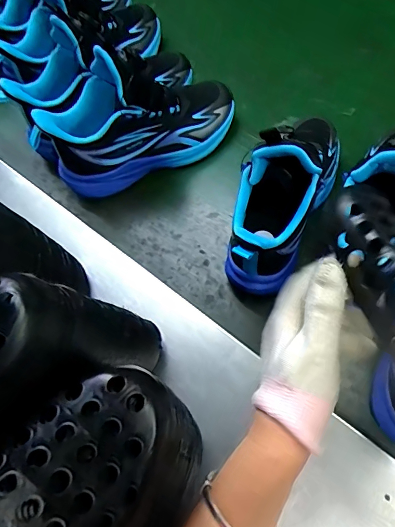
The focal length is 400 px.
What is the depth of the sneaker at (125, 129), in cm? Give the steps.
Edge pixels: (31, 119), (233, 119)
Physical size across the view ≈ 24.6 cm
Size in pixels = 233 - 31 = 202 px
Depth = focal length × physical size / size in pixels = 400 × 24.6 / 202 = 48.7 cm
